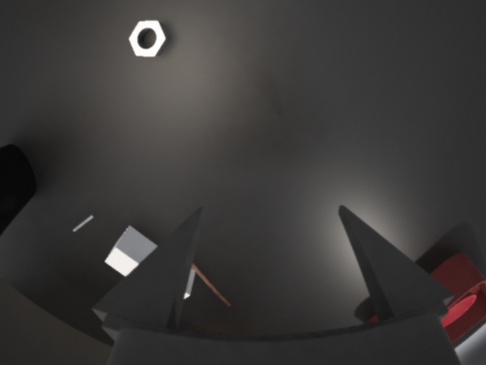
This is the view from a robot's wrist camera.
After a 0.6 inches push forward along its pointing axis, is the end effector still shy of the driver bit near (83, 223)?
Yes.
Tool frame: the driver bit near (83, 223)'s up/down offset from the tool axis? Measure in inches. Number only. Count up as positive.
-1.9
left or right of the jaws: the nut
left
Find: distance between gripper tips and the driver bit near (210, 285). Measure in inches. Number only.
4.9
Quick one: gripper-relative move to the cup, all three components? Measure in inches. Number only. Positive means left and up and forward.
+8.0, +0.0, -0.4
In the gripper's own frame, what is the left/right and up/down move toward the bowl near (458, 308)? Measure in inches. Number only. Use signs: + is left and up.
-12.5, -9.9
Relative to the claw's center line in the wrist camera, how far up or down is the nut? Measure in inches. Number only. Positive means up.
+3.5
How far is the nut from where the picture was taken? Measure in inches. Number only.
4.6
